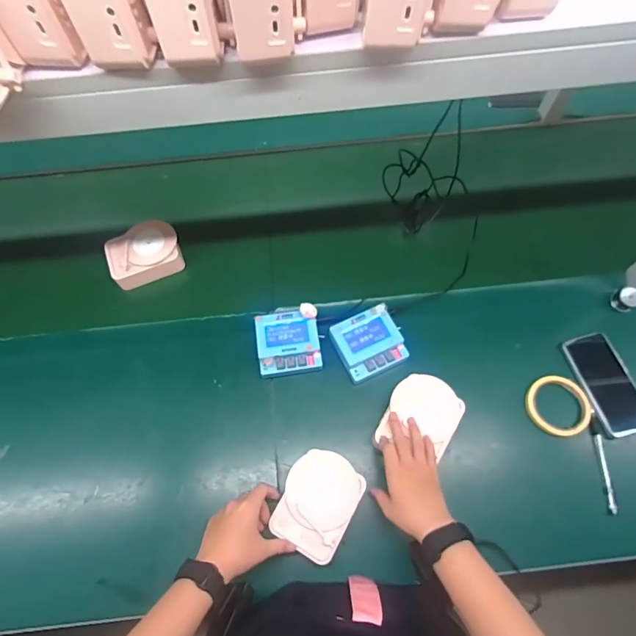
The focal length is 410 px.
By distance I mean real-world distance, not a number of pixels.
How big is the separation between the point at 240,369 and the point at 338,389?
0.175 m

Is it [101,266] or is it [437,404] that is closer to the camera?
[437,404]

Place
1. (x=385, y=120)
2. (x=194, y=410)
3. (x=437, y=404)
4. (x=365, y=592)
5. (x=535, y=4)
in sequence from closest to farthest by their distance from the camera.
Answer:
(x=535, y=4) → (x=365, y=592) → (x=437, y=404) → (x=194, y=410) → (x=385, y=120)

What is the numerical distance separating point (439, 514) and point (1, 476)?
2.360 feet

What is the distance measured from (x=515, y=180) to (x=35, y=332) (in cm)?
109.2

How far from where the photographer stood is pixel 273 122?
907 mm

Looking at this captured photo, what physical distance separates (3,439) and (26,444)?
0.131 feet

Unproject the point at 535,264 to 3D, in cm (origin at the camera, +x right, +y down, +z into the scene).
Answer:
(39.5, -9.8, 74.3)

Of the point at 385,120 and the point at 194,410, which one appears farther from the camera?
the point at 385,120

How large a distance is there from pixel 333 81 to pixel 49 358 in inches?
26.80

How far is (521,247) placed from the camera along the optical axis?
74.6 centimetres

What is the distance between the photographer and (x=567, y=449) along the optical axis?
2.096 ft

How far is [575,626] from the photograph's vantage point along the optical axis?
134.1cm

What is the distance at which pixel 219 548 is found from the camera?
48.4 centimetres

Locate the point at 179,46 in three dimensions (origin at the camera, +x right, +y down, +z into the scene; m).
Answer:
(-0.107, -0.210, 0.315)

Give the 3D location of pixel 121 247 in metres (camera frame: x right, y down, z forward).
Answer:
(-0.368, -0.133, 0.766)

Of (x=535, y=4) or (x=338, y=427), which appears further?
(x=338, y=427)

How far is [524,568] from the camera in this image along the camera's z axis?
56.9cm

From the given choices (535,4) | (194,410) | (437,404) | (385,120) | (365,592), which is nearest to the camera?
(535,4)

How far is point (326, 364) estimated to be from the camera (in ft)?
2.271

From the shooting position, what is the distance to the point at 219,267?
0.816 m

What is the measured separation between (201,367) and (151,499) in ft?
0.829

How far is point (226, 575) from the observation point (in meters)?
0.471
